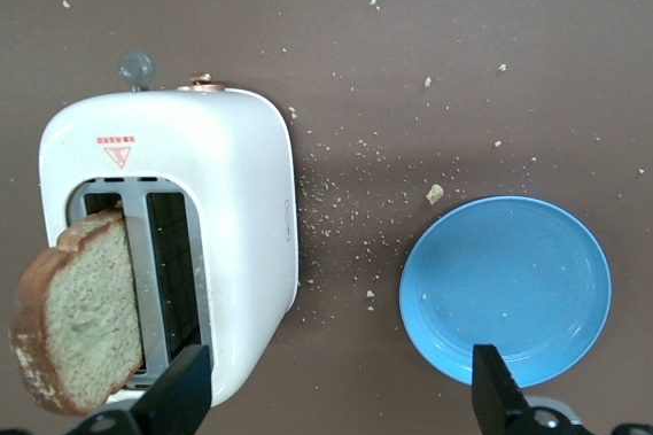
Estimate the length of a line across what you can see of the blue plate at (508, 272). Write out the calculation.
True size: about 19.5 cm
Edges: (400, 282), (610, 299)
Size in pixels = sqrt((610 - 400)^2 + (299 - 282)^2) = 211 px
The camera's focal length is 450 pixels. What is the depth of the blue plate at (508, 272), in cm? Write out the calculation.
Distance = focal length * true size / size in pixels = 450 * 19.5 / 211 = 41.6 cm
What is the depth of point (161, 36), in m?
0.411
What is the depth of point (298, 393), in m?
0.481
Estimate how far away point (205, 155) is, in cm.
26.9
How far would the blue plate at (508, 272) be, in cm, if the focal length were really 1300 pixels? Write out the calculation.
Distance = focal length * true size / size in pixels = 1300 * 19.5 / 211 = 120.1 cm
